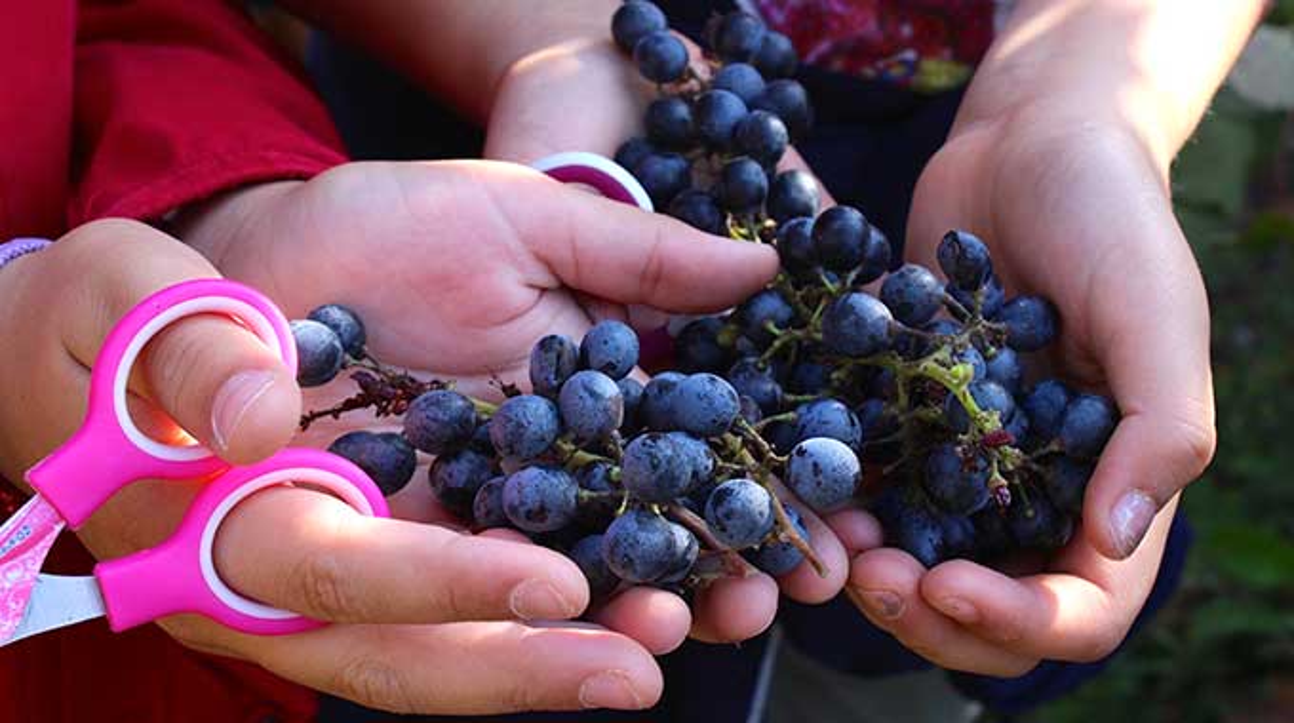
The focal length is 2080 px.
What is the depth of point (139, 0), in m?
0.51
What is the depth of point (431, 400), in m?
0.41
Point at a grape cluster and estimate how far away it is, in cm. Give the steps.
Location: (590, 455)
Edge pixels: (301, 379), (842, 501)
Apparent size = √((842 − 301)² + (501 − 379)²) = 555 px
True size ≈ 10.8 cm
Distance from the camera = focal length × true size / apparent size = 2080 × 10.8 / 555 = 40.5 cm
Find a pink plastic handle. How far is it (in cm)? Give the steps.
Location: (195, 541)
Edge pixels: (111, 621), (358, 468)
Apparent size = √((358 − 111)² + (621 − 468)²) = 291 px
True size ≈ 5.2 cm
Distance from the camera = focal length × true size / apparent size = 2080 × 5.2 / 291 = 37.2 cm
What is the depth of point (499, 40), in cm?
55.8
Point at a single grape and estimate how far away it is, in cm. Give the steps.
Location: (379, 457)
Edge pixels: (337, 438), (411, 474)
Apparent size = √((411 − 337)² + (474 − 438)²) = 82 px
True size ≈ 1.6 cm
Distance from the camera = focal length × true size / apparent size = 2080 × 1.6 / 82 = 40.6 cm
